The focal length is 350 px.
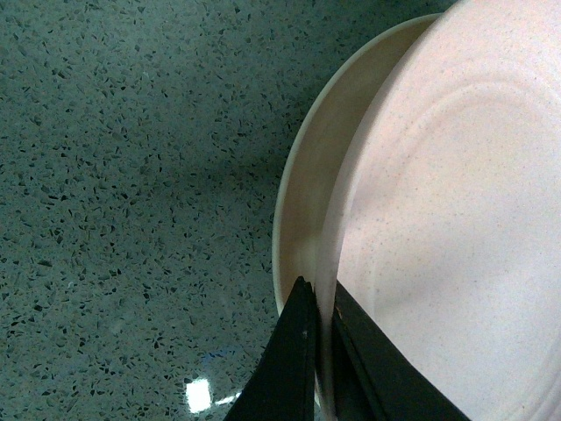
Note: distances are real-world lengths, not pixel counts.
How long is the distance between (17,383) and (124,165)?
86 mm

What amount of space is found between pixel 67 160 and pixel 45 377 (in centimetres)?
7.9

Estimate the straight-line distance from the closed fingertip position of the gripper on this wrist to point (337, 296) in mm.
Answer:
15

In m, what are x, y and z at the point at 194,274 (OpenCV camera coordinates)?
(-0.036, 0.024, 0.146)

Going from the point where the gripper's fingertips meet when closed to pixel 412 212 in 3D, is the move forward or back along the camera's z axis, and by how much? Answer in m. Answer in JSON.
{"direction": "forward", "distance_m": 0.023}

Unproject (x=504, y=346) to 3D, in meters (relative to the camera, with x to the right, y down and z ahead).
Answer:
(0.101, 0.059, 0.156)

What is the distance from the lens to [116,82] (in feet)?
0.443

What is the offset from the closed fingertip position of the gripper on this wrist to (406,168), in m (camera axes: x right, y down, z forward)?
(0.035, -0.038, 0.020)

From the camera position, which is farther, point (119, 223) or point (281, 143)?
point (281, 143)

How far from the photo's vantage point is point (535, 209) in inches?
6.07

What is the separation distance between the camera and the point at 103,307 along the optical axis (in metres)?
0.133

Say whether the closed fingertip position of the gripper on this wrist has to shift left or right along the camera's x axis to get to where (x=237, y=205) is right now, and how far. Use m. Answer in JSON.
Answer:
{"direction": "left", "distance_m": 0.028}

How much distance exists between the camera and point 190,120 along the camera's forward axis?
145 mm

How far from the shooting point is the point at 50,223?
0.127 meters

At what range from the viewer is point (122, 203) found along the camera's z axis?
136 mm

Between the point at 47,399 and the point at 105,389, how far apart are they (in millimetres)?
19

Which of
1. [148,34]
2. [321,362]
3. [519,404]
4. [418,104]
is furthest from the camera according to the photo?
[519,404]

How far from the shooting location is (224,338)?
0.495 ft

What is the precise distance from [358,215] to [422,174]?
0.031 m

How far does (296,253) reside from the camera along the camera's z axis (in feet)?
0.485

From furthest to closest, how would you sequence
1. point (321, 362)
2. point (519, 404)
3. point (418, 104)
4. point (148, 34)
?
point (519, 404)
point (148, 34)
point (418, 104)
point (321, 362)

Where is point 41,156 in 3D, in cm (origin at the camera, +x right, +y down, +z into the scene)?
(-8.7, -2.1, 12.6)

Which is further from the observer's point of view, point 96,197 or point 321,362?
point 96,197

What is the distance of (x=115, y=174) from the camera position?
5.30 inches

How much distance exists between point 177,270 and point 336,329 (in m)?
0.086

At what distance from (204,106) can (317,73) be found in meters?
0.057
